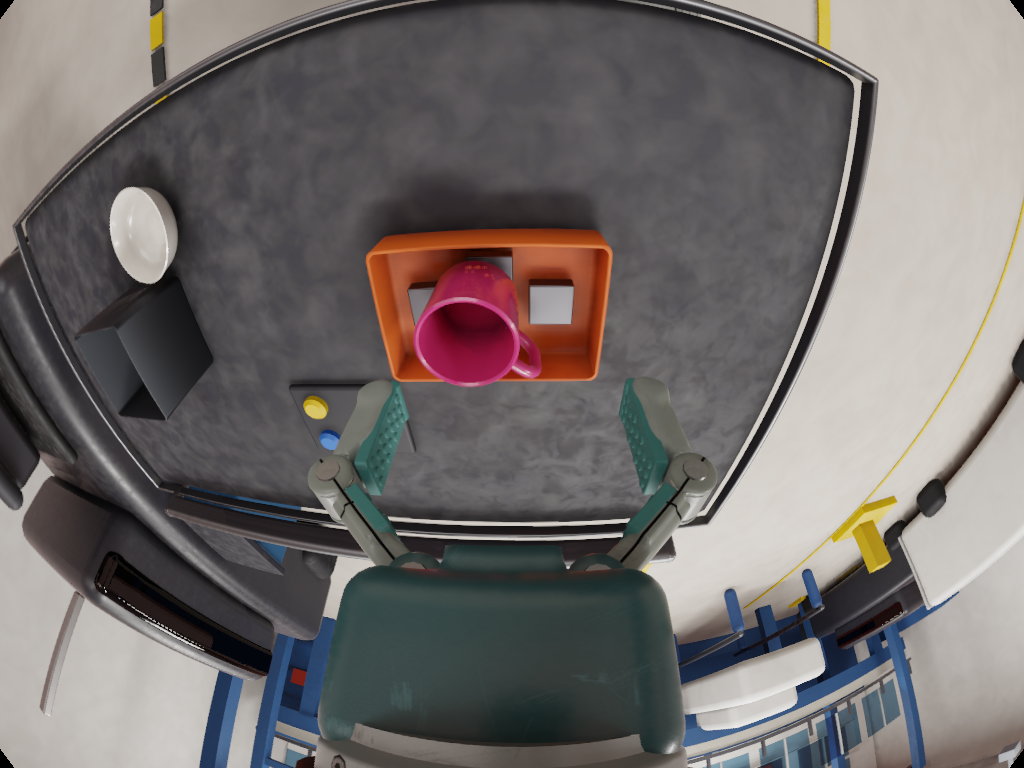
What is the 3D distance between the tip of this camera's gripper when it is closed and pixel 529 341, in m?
0.252

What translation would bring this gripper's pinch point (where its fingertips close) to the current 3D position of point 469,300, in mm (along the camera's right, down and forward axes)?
(-31, -65, 154)

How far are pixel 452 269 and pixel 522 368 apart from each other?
0.365 feet

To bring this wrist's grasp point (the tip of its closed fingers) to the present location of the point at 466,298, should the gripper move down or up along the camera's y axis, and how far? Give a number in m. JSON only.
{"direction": "up", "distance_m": 0.067}

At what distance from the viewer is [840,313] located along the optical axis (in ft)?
4.314

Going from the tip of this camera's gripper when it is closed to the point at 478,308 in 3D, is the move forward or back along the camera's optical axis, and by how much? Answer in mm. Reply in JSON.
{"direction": "forward", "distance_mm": 249}

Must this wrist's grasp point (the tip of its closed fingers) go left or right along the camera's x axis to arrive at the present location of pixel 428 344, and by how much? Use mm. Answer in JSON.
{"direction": "left", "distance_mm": 73}

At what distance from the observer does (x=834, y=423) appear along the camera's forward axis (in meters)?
1.787

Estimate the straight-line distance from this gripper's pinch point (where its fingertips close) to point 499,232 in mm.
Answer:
254

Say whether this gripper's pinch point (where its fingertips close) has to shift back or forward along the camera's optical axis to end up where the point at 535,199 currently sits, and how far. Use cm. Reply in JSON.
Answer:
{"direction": "forward", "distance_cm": 20.4}

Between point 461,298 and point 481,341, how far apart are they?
4.00 inches

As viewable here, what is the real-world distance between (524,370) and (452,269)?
0.373 ft

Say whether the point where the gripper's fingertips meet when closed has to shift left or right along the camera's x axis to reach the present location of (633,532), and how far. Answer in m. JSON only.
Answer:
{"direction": "right", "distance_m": 0.026}

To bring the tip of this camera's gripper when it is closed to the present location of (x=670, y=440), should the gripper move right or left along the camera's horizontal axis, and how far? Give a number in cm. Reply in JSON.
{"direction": "right", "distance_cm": 4.1}

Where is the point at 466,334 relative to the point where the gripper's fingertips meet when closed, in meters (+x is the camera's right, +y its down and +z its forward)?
(-0.046, -0.054, 0.261)

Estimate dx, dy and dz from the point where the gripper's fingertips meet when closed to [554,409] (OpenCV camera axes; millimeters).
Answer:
(55, 30, 372)

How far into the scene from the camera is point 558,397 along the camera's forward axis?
0.478 meters

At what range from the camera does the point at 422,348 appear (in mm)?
311

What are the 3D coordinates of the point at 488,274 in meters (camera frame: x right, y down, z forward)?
(-0.020, -0.095, 0.318)

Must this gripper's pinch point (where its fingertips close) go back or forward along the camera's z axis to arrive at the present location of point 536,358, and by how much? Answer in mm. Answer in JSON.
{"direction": "forward", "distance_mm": 233}
